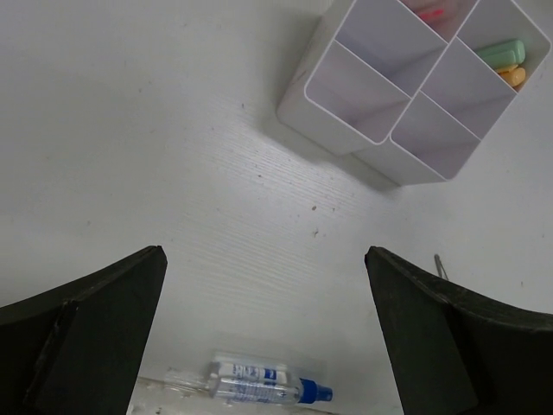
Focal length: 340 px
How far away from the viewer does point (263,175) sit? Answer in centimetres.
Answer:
35.0 cm or so.
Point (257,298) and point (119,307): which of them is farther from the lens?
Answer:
Point (257,298).
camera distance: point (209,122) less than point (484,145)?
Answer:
Yep.
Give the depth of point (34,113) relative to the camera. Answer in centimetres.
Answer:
27.7 cm from the camera.
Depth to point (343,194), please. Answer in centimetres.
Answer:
Estimated at 38.6 cm.
